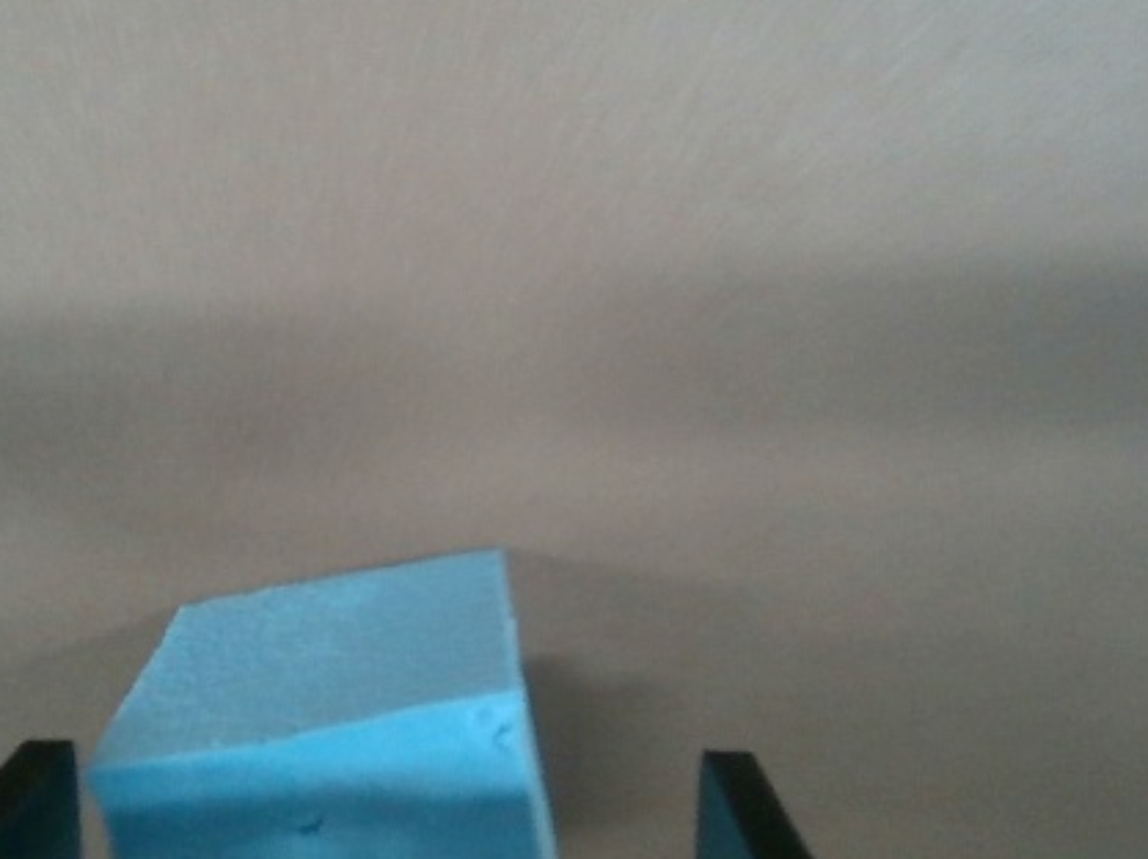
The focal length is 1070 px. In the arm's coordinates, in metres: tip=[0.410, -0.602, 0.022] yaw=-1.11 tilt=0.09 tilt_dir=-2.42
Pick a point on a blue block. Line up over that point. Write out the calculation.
Blue block: pixel (326, 838)
Going straight down, the gripper lands at: (390, 814)
Error right in the image ~ -0.006 m
Error up in the image ~ 0.015 m, after correcting for the viewing angle (in raw pixels, the point is below the landing spot)
Image right, in the arm's axes = (cos(yaw), sin(yaw)) = (cos(-1.11), sin(-1.11)) = (0.445, -0.896)
Image up, in the arm's axes = (-sin(yaw), cos(yaw)) = (0.896, 0.445)
Move = error right * image right + error up * image up = -0.006 * (0.445, -0.896) + 0.015 * (0.896, 0.445) = (0.011, 0.012) m
Goal = tip + move = (0.410, -0.602) + (0.011, 0.012) = (0.421, -0.590) m
Length of the move = sqrt(0.011**2 + 0.012**2) = 0.016 m
Lined up before moving (within 0.02 m)? 0.016 < 0.02, so yes
